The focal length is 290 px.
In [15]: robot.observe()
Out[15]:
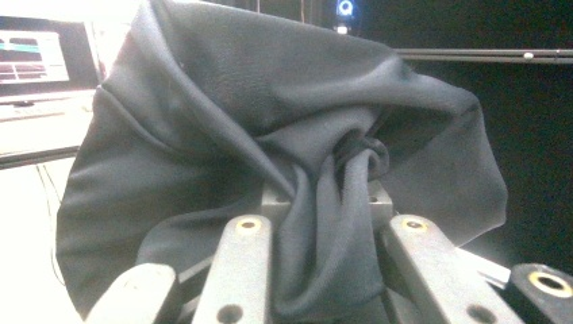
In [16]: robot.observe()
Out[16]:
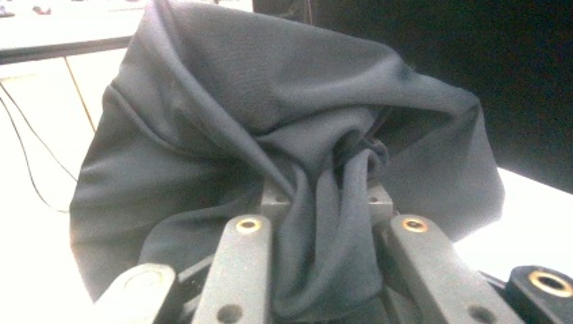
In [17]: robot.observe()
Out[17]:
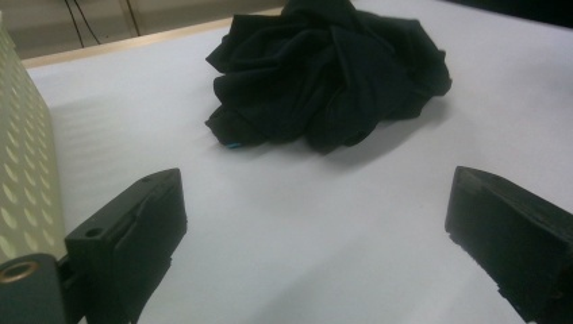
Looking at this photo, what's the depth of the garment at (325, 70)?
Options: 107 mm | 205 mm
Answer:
205 mm
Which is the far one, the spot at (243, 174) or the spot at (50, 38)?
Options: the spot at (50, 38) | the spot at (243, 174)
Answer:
the spot at (50, 38)
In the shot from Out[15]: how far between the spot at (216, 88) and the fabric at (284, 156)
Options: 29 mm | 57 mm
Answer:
29 mm
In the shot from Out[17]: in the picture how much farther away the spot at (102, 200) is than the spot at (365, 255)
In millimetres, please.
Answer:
25 mm
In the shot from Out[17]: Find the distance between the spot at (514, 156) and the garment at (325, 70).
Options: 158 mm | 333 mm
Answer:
158 mm
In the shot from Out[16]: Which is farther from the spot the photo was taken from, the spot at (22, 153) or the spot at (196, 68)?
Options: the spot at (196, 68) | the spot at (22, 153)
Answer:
the spot at (22, 153)
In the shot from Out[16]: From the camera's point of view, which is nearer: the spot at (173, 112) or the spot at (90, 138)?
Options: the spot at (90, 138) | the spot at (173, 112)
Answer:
the spot at (173, 112)
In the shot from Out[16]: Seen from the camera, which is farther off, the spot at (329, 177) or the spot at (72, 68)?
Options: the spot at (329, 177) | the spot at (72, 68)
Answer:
the spot at (72, 68)
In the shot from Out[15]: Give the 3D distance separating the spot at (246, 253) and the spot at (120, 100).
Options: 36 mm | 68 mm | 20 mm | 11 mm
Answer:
68 mm
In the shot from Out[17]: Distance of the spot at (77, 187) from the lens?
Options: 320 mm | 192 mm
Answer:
192 mm
